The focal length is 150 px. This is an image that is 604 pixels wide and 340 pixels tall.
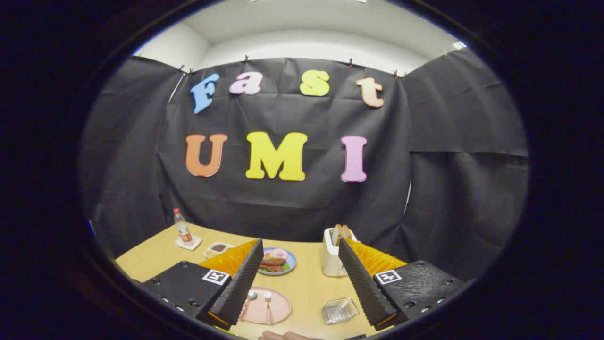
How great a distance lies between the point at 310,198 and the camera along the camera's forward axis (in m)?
0.862

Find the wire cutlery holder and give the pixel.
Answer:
(340, 310)

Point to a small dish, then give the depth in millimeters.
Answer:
[218,247], 543 millimeters

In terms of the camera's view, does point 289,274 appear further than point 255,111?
No

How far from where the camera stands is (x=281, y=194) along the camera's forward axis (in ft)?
2.785

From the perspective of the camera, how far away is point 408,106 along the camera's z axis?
0.822 metres

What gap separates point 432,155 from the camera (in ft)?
2.127

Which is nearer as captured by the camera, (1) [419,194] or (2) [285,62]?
(1) [419,194]

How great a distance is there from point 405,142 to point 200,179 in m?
1.369

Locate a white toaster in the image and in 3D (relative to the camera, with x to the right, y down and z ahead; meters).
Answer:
[334, 257], at (0.095, 0.327, 0.434)

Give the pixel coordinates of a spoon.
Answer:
(249, 298)

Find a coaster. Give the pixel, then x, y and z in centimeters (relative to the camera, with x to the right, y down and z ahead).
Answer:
[188, 245], at (-56.1, 39.7, 47.1)

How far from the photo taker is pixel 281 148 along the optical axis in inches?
33.16

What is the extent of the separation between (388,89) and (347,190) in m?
0.946

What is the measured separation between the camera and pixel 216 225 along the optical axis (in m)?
0.808

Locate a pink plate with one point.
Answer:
(276, 310)

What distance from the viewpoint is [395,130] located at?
0.871 m

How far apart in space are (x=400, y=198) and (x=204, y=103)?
1.551 m

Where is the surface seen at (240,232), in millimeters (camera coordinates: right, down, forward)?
(-411, 424, 826)

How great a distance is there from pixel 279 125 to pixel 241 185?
457mm

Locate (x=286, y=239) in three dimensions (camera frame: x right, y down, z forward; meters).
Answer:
(-0.122, 0.472, 0.857)

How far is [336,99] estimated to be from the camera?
866 millimetres

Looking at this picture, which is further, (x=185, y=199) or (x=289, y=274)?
(x=185, y=199)
